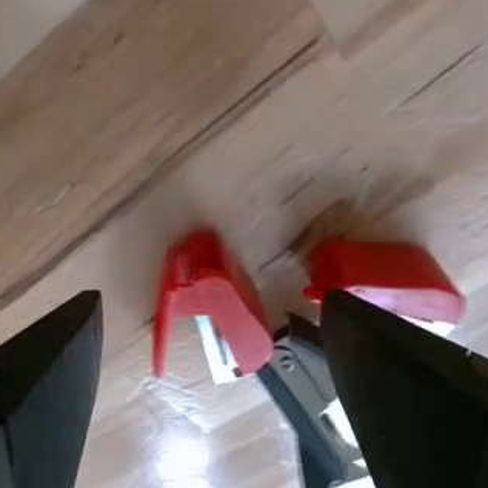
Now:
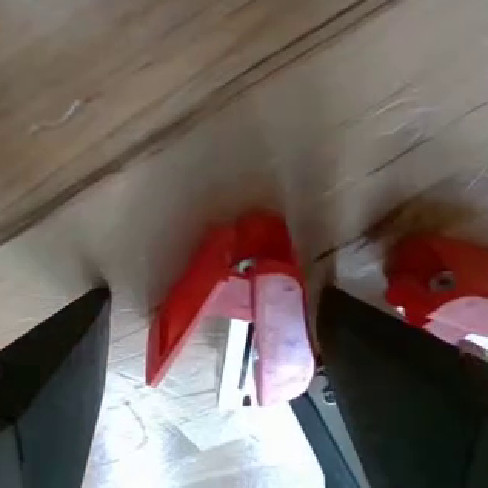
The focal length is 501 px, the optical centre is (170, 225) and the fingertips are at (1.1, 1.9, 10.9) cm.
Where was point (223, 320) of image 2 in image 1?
[197, 324]
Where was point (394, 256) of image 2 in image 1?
[313, 261]
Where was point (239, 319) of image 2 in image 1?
[201, 315]
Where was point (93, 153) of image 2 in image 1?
[81, 219]
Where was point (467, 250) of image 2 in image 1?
[366, 249]
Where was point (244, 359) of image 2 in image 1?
[218, 342]
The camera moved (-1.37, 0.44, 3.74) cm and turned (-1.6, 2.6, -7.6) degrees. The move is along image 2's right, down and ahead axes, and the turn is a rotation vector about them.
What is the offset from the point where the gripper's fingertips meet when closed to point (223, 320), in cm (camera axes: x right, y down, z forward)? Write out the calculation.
In image 1: (197, 324)
Lens distortion: small
Without the rotation = (197, 324) rotated by (1.6, -2.6, 7.6) degrees = (162, 311)
Shift in x = 162 - 223 = -61 px
Pixels from centre = 162 - 170 = -8 px
Depth = (focal length · move right - pixels from centre · move ahead) / shift = (501 · (-1.37) - (-8) · 3.74) / (-61) = (-686.37 - (-29.92)) / (-61) = -656.45 / (-61) = 10.8 cm
Right of the camera = (x - centre x) · depth / focal length = (223 - 170) · 10.8 / 501 = 1.1 cm
Down from the camera = (y - centre y) · depth / focal length = (320 - 225) · 10.8 / 501 = 2.0 cm
From the fingertips = (right, down, depth) - fingertips = (1.1, 2.0, 10.8) - (1.1, 1.9, 10.9) = (0.0, 0.1, -0.1) cm
Would closing now pinch that exact spot? yes
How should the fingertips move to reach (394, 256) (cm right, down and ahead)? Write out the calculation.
In image 1: (313, 261)
Lens distortion: small
Without the rotation = (313, 261) rotated by (1.6, -2.6, 7.6) degrees = (284, 264)
Shift in x = 284 - 394 = -110 px
Pixels from centre = 284 - 170 = 114 px
Depth = (focal length · move right - pixels from centre · move ahead) / shift = (501 · (-1.37) - 114 · 3.74) / (-110) = (-686.37 - 426.36) / (-110) = -1112.73 / (-110) = 10.1 cm
Right of the camera = (x - centre x) · depth / focal length = (394 - 170) · 10.1 / 501 = 4.5 cm
Down from the camera = (y - centre y) · depth / focal length = (256 - 225) · 10.1 / 501 = 0.6 cm
From the fingertips = (right, down, depth) - fingertips = (4.5, 0.6, 10.1) - (1.1, 1.9, 10.9) = (3.4, -1.3, -0.8) cm
Would closing now pinch that exact spot? maybe
